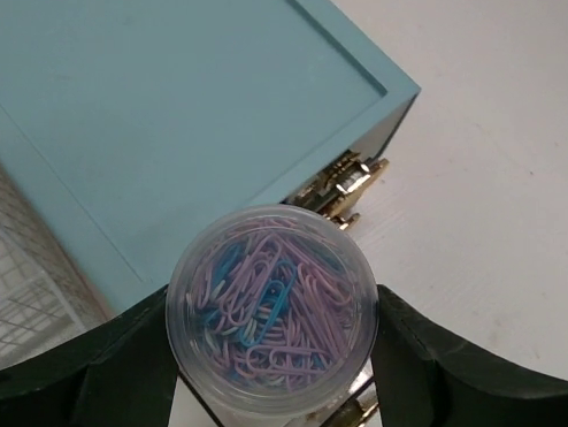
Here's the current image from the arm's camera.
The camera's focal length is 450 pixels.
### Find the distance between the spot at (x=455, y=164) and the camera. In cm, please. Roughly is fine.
approx. 36 centimetres

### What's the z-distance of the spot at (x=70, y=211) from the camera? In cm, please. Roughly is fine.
approx. 18 centimetres

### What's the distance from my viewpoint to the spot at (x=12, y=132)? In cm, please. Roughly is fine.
approx. 19 centimetres

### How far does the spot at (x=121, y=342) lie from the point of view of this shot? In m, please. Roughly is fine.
approx. 0.09 metres

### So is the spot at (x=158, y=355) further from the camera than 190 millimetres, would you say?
no

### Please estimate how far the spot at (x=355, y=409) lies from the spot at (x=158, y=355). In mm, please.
approx. 103 millimetres

